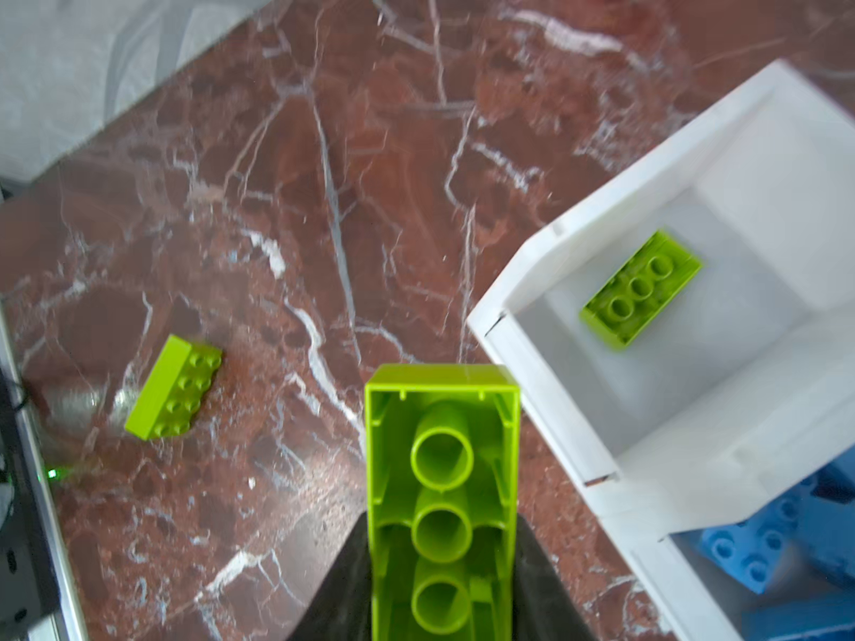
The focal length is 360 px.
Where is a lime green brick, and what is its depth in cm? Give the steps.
Position in the image: (661, 268)
Edge pixels: (597, 335), (682, 246)
Size in the image = sqrt((682 - 597)^2 + (335 - 246)^2) = 123 px
True size ≈ 6.9 cm
Distance from the camera = focal length * true size / size in the image = 360 * 6.9 / 123 = 20.2 cm
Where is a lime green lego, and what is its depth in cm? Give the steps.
Position in the image: (441, 412)
Edge pixels: (367, 502), (517, 502)
Size in the image = 517 - 367 = 150 px
True size ≈ 3.1 cm
Distance from the camera = focal length * true size / size in the image = 360 * 3.1 / 150 = 7.4 cm
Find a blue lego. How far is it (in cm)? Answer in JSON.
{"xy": [836, 619], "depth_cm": 15.4}
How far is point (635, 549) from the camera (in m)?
0.17
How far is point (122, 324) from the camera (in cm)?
29.7
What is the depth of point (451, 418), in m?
0.07
